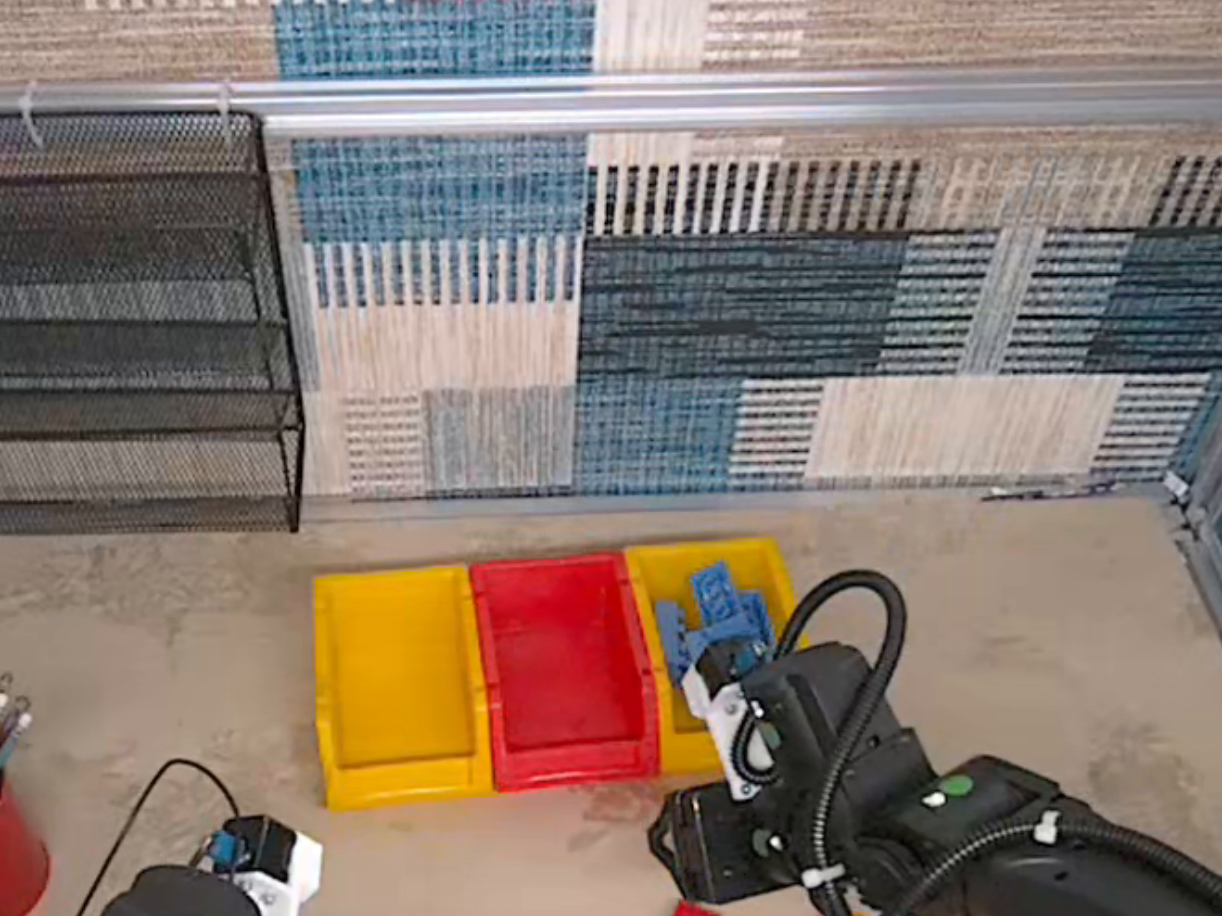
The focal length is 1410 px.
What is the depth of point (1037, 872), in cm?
59.5
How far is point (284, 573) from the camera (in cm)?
118.6
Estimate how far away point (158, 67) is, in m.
0.951
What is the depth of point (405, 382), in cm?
117.2
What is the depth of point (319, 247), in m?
1.079
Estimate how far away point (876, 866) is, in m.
0.648
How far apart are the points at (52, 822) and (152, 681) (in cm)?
14.8
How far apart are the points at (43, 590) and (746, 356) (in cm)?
61.9
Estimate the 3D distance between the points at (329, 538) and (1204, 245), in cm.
73.5
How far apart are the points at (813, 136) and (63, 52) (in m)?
0.523
